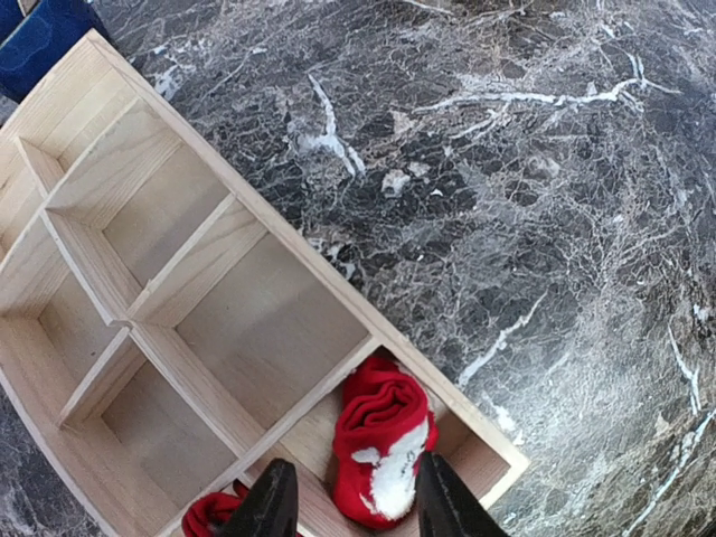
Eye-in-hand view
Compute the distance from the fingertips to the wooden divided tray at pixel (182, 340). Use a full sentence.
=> The straight-line distance between the gripper tips and the wooden divided tray at pixel (182, 340) is 13cm.
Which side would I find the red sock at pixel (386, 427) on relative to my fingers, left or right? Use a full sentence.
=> In the photo, the red sock at pixel (386, 427) is found to the right of the gripper.
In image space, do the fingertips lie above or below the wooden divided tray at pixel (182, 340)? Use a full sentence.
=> The fingertips appear below the wooden divided tray at pixel (182, 340) in the picture.
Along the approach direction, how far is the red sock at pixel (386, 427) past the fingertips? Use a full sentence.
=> The axial distance from the jaws to the red sock at pixel (386, 427) is 3cm.
